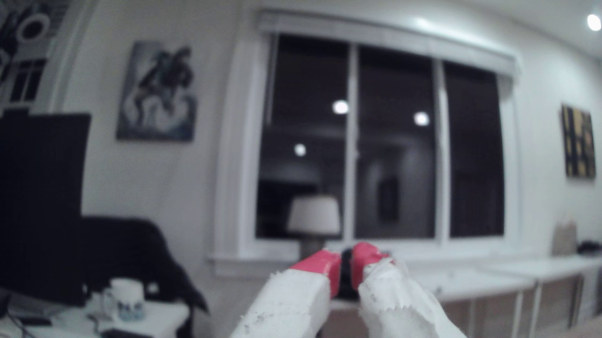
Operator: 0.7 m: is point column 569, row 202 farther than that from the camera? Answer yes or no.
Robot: yes
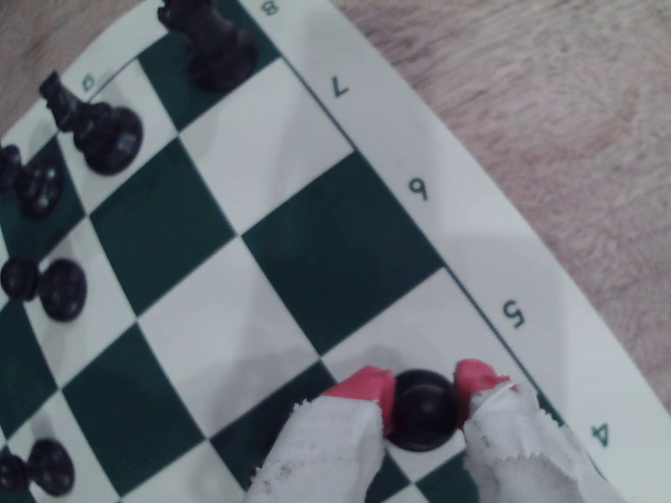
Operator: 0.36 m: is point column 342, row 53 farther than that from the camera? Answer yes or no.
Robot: no
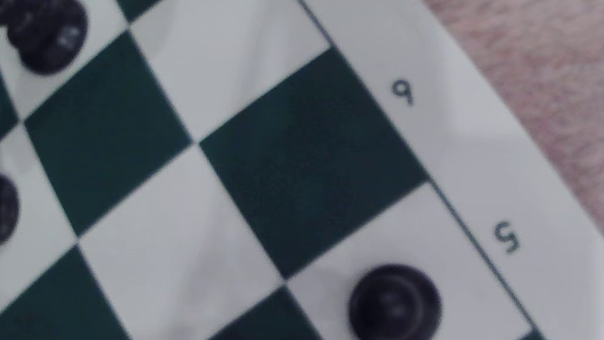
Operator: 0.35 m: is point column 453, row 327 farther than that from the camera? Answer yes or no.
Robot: no
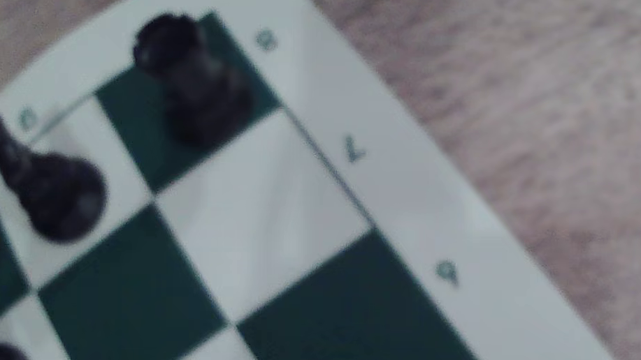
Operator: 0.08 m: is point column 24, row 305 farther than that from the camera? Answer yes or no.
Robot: yes
